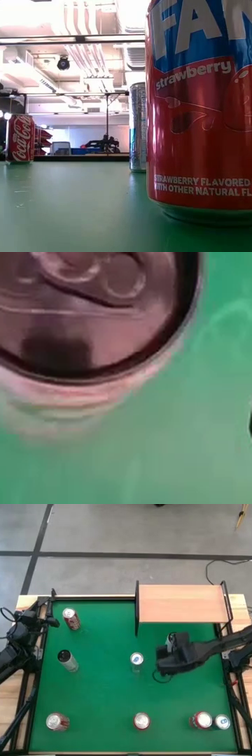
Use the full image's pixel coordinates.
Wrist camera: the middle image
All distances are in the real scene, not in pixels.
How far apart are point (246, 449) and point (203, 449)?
0.020 m

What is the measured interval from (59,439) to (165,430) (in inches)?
2.02

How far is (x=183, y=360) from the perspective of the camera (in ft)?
0.876

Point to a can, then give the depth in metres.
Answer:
(70, 286), 0.102 metres

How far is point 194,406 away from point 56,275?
0.171m

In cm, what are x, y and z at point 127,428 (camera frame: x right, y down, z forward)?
(0.0, 2.4, 25.5)

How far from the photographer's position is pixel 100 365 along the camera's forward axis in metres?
0.103

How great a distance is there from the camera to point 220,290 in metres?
0.279

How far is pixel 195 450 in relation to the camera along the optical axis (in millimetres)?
258

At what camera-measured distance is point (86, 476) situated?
0.808 ft

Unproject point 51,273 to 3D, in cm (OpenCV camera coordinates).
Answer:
(-1.5, -2.1, 10.1)

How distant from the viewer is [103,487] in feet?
0.809

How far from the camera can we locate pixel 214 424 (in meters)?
0.262

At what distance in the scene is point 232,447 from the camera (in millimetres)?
261
